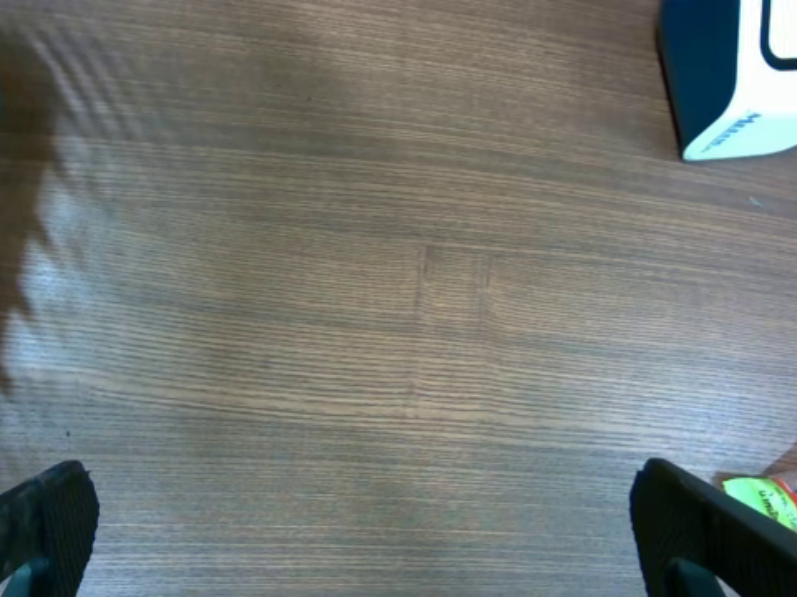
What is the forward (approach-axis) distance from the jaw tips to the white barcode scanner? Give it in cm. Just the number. 23.0
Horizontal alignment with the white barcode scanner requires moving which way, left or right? right
